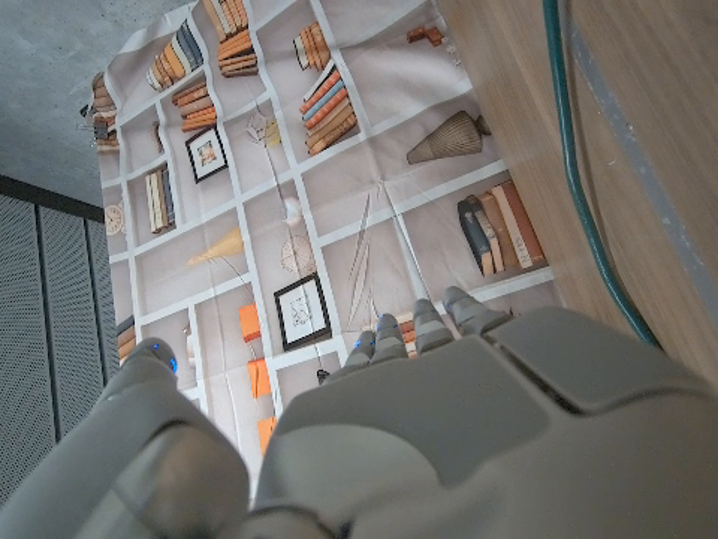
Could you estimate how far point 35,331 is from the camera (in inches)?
42.66

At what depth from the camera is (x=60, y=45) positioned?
2.866 ft

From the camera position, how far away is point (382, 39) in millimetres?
646

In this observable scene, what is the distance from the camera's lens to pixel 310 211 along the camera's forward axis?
632 mm

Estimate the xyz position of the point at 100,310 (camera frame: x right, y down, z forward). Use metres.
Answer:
(-1.076, 0.158, 1.299)

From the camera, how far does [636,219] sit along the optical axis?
292mm

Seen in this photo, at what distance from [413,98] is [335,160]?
17.0 centimetres

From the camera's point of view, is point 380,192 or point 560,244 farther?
point 380,192

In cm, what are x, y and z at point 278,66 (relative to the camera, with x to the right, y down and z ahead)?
(-17.5, -39.9, 71.3)

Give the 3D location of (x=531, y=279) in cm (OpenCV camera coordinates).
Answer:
(25.3, 1.4, 51.5)

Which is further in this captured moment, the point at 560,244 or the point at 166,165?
the point at 166,165

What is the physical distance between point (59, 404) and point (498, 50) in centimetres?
153.5

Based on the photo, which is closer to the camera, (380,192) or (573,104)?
(573,104)

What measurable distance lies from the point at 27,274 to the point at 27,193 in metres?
0.313

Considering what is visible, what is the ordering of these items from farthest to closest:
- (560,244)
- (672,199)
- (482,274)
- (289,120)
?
(289,120), (482,274), (560,244), (672,199)

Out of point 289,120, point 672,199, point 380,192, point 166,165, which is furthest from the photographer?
point 166,165

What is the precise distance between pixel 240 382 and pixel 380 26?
0.677m

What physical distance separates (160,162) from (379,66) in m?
0.553

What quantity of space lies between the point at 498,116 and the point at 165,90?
31.06 inches

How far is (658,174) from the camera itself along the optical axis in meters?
0.252

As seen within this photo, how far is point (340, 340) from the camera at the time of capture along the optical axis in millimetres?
569

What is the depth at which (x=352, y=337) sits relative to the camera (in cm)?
56.4

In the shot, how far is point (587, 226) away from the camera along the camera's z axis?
343mm
